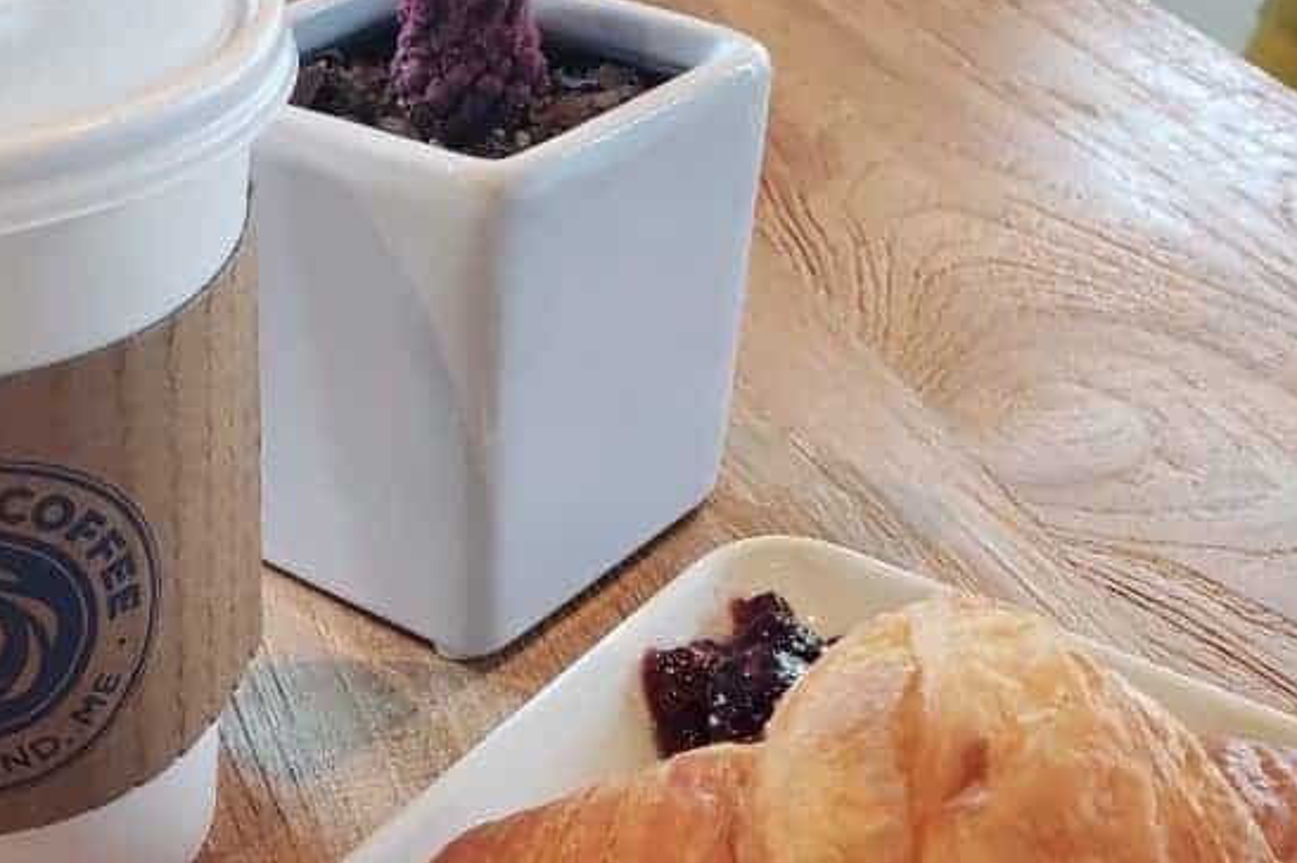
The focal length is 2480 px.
[request] Width of the small white ceramic planter please. In inches, please. Return JSON.
[reply] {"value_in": 3.1}
[request] How far away does the small white ceramic planter sit from the point where this was shot? In inches, please. Return JSON.
[reply] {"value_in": 14.3}
